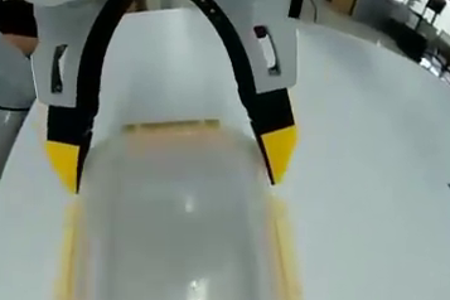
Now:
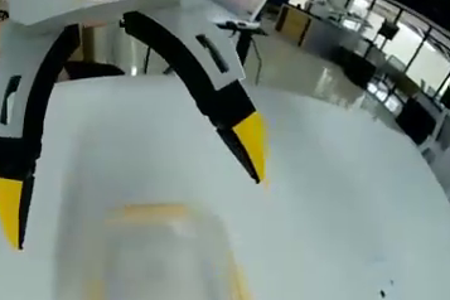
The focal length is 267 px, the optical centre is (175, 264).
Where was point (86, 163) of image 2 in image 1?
[173, 54]
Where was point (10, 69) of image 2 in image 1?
moved
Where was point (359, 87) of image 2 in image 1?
[412, 60]
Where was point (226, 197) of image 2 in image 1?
[303, 82]
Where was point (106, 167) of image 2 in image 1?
[192, 56]
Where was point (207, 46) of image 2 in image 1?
moved
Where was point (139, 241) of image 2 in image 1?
[231, 98]
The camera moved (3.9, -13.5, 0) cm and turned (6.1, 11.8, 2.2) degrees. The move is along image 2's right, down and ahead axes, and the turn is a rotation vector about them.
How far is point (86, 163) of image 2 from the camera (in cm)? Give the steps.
Same point in image 1: (173, 54)
Lens distortion: too large to triangulate
Depth ≈ 32.0 cm
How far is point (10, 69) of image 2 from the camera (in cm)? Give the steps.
Same point in image 1: it moved, so can't triangulate
Depth ≈ 8.8 cm
